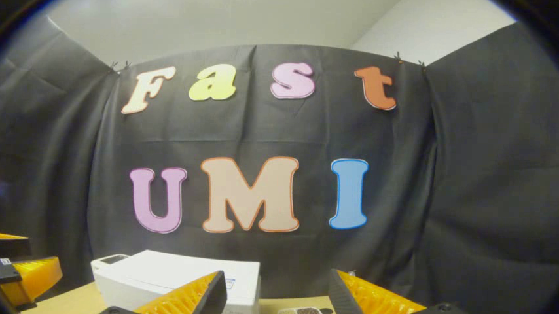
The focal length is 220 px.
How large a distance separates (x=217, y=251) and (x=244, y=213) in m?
0.203

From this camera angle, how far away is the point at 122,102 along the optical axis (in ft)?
2.676

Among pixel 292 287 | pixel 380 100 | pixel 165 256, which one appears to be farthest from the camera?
pixel 380 100

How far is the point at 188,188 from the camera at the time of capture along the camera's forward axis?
0.736m

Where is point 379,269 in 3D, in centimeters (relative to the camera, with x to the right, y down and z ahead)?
(44.9, 54.0, 71.5)

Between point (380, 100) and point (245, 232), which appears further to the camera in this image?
point (380, 100)

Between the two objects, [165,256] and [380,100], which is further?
[380,100]

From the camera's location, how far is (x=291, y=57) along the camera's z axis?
0.893 metres

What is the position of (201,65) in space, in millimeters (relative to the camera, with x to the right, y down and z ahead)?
(-365, -511, 875)

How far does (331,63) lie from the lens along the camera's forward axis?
0.872m

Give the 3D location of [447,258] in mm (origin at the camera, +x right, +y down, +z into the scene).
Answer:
(710, 440, 562)

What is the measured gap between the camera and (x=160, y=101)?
816mm

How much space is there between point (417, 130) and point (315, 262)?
0.774m

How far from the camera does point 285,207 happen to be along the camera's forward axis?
73.5 centimetres

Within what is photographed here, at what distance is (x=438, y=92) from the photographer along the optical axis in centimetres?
76.5

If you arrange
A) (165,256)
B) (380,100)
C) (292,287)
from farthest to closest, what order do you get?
(380,100)
(292,287)
(165,256)

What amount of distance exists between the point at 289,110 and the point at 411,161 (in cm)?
55.6

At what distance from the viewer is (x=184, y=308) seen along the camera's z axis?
2.91 inches

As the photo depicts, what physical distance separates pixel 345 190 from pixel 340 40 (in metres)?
1.940

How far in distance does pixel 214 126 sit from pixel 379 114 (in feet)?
2.267

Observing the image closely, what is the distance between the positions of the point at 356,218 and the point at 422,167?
1.333ft

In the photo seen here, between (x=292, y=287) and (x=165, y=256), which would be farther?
(x=292, y=287)

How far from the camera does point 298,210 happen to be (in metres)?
0.738
